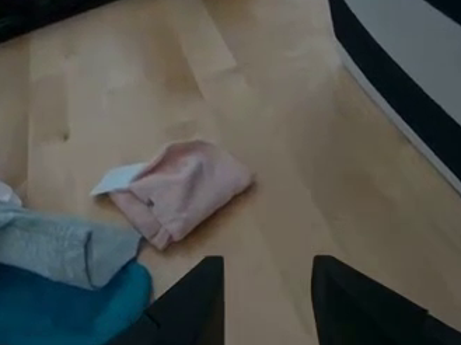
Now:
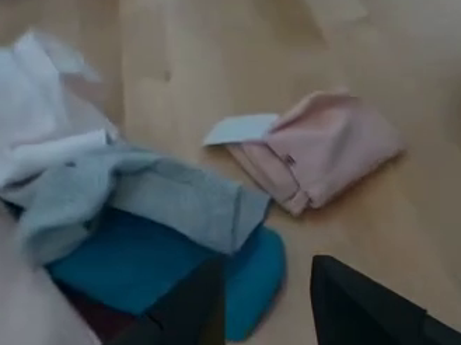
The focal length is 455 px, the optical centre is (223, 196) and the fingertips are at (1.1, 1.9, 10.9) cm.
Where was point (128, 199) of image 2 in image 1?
out of view
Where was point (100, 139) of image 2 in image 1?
out of view
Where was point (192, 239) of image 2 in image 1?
[55, 280]
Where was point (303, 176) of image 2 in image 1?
[162, 215]
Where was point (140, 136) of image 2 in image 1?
[39, 193]
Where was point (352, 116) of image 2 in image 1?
[203, 160]
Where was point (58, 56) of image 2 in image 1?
out of view
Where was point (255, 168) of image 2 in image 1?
[129, 212]
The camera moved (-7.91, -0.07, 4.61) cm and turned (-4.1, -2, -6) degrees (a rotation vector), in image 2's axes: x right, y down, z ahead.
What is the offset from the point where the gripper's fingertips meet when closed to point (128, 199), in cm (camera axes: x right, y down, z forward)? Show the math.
Match in image 1: out of view, so can't triangulate
Depth ≈ 22.8 cm
Right of the camera = (x - centre x) × depth / focal length = (128 - 223) × 22.8 / 455 = -4.8 cm
Down from the camera = (y - centre y) × depth / focal length = (199 - 196) × 22.8 / 455 = 0.2 cm
From the fingertips = (right, down, depth) - fingertips = (-4.8, 0.2, 22.8) - (1.1, 1.9, 10.9) = (-5.9, -1.7, 11.9) cm
If I closed now, would that point be between the fingertips? no
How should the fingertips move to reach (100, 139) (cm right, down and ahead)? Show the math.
Match in image 1: out of view, so can't triangulate
Depth ≈ 25.2 cm
Right of the camera = (x - centre x) × depth / focal length = (100 - 223) × 25.2 / 455 = -6.8 cm
Down from the camera = (y - centre y) × depth / focal length = (139 - 196) × 25.2 / 455 = -3.2 cm
From the fingertips = (right, down, depth) - fingertips = (-6.8, -3.2, 25.2) - (1.1, 1.9, 10.9) = (-7.9, -5.1, 14.3) cm
If I closed now, would that point be between the fingertips? no
